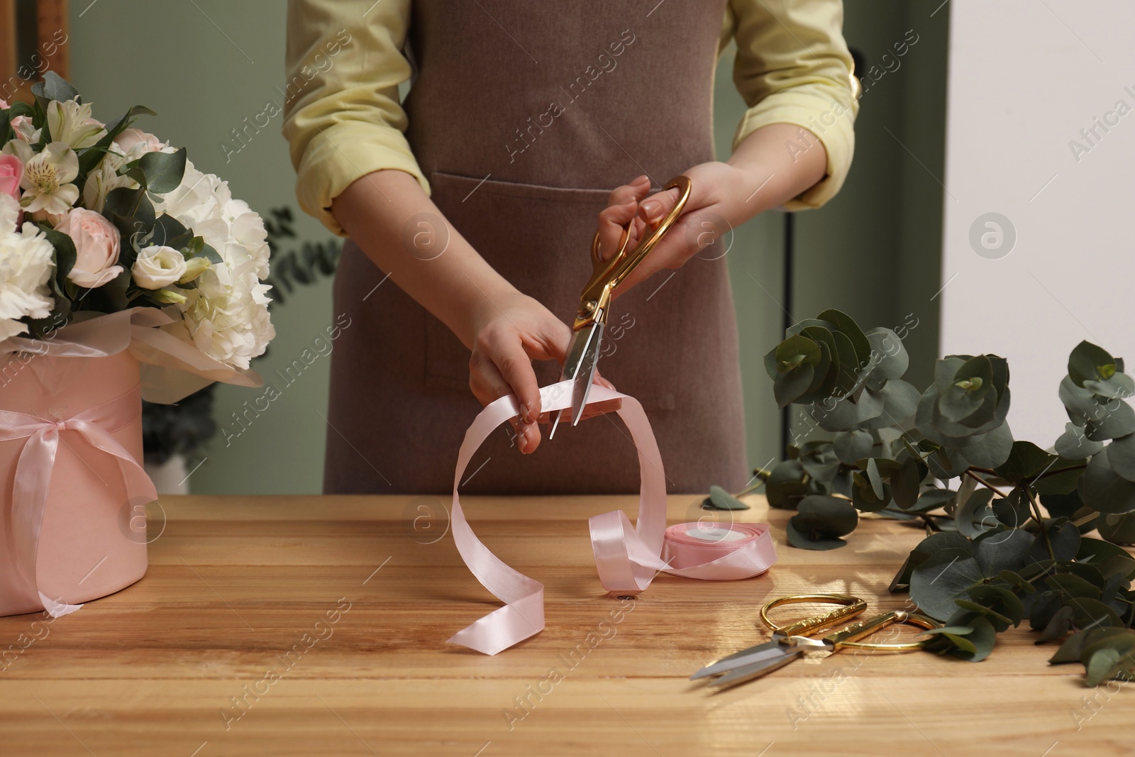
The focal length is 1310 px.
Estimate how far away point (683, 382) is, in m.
1.23
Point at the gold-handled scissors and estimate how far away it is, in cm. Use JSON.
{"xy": [603, 300], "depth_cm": 85.2}
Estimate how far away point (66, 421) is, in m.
0.80
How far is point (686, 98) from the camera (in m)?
1.21
